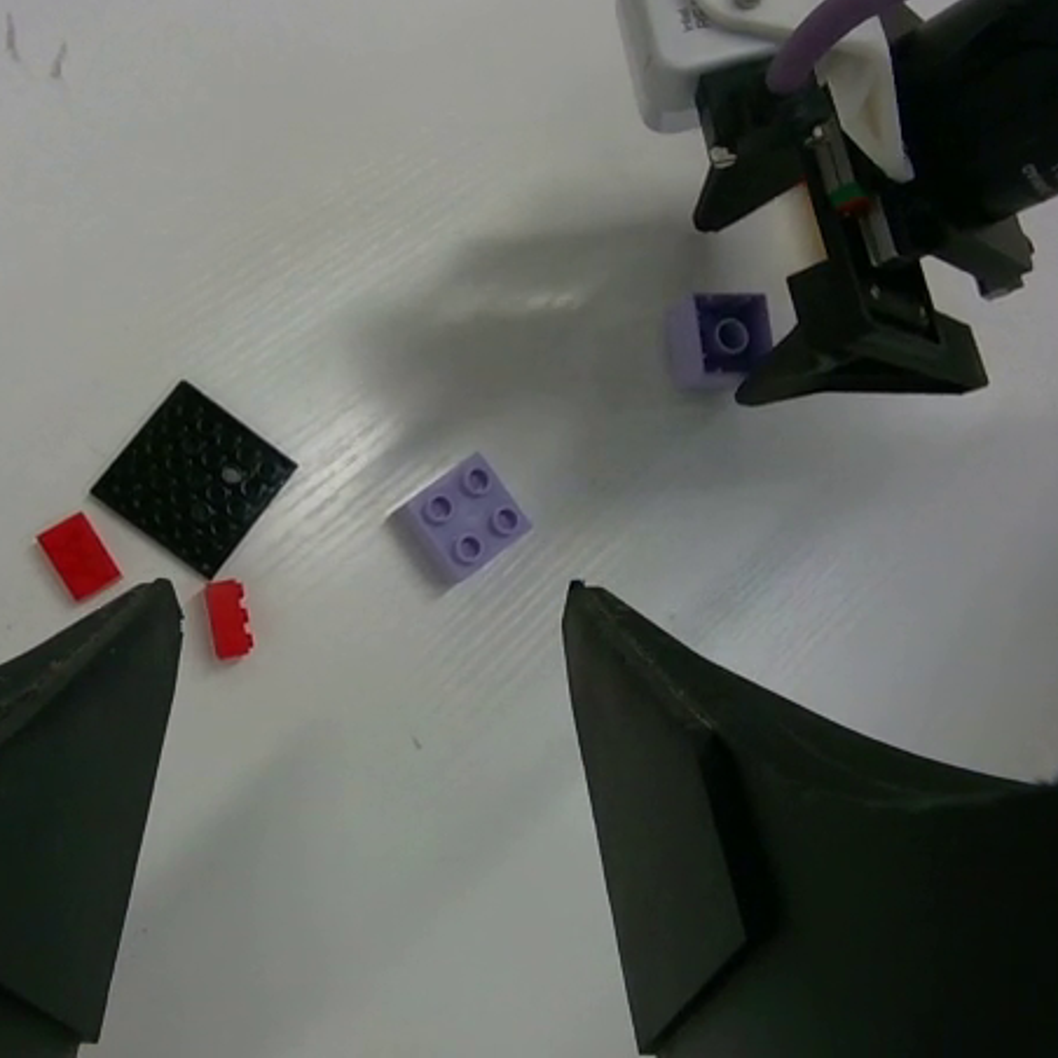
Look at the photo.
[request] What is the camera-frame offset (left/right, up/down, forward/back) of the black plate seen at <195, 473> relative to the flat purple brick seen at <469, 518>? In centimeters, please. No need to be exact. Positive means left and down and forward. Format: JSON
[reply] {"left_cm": 9, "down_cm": -1, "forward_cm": 0}
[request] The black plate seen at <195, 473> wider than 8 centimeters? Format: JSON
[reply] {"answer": false}
